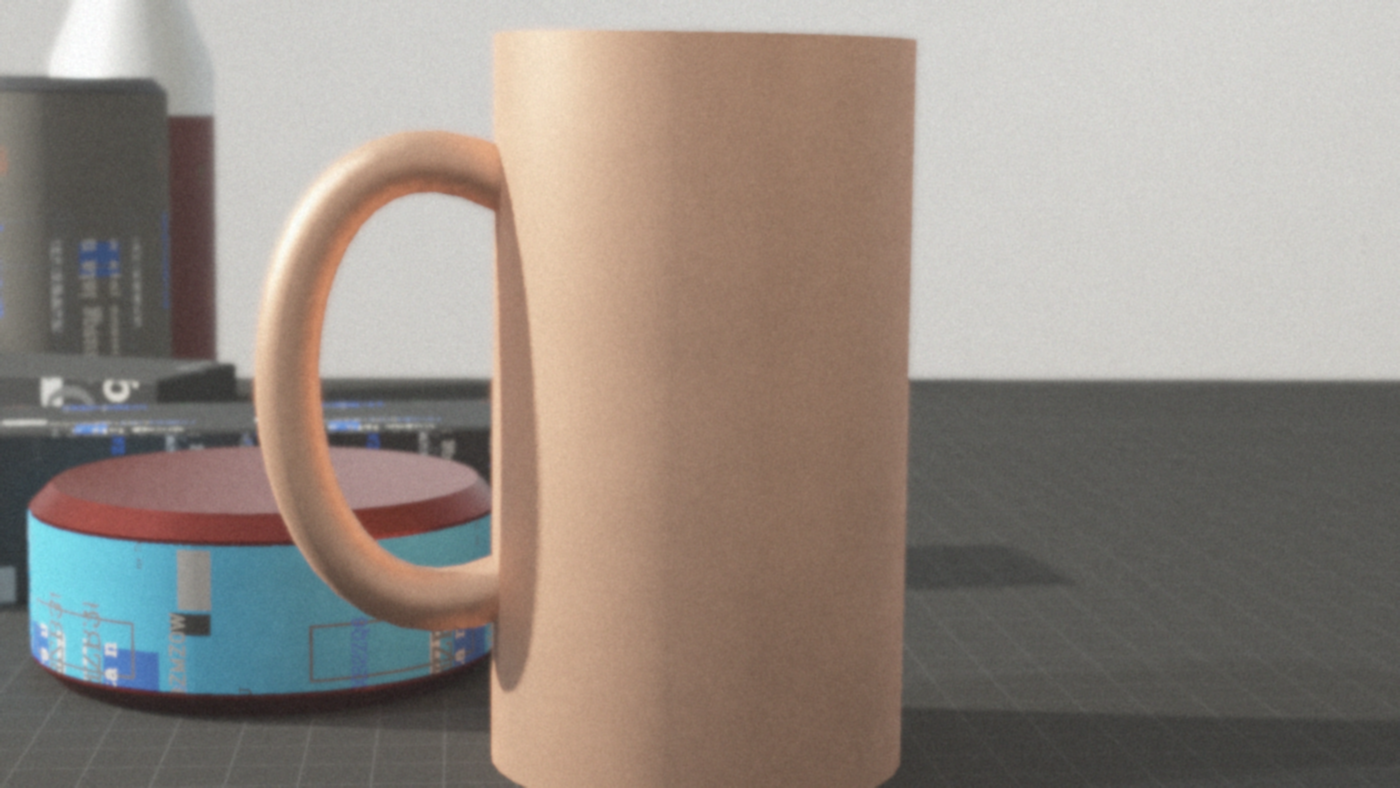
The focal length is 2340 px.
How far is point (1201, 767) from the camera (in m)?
0.375
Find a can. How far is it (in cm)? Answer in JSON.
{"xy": [233, 587], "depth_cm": 39.1}
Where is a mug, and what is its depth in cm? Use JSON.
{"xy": [656, 403], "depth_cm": 34.0}
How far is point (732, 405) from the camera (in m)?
0.339
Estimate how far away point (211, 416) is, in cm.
50.6
